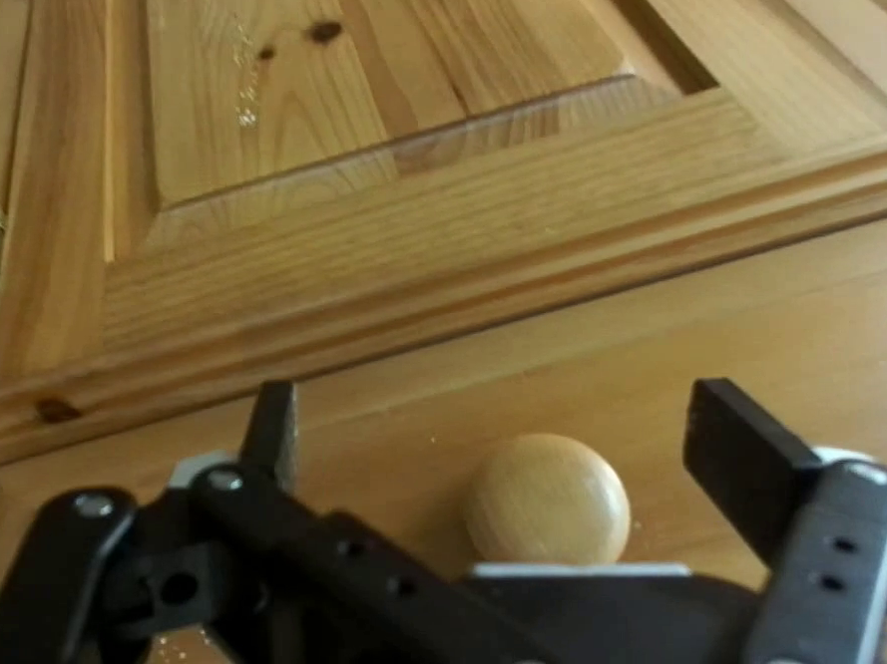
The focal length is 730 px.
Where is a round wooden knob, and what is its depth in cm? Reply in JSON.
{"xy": [553, 503], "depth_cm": 20.7}
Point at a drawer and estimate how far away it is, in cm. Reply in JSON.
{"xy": [415, 454], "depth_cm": 24.8}
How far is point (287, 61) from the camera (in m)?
0.38
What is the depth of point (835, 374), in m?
0.24
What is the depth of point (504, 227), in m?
0.29
